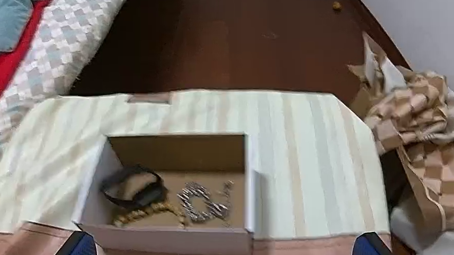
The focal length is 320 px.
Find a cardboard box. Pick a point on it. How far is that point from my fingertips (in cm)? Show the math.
Where the fingertips would meet: at (226, 232), depth ≈ 12.9 cm
Cardboard box: at (210, 160), depth ≈ 39.6 cm
Ahead = object depth − fingertip depth = 39.6 − 12.9 = 26.7 cm
Right of the fingertips ≈ -1.8 cm
Down from the fingertips ≈ -1.7 cm
Total distance = √(ahead² + right² + down²) = √(26.7² + (-1.8)² + (-1.7)²) = 26.8 cm
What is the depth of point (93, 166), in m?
0.34
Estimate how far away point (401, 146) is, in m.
0.67
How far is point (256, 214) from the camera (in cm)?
37.0
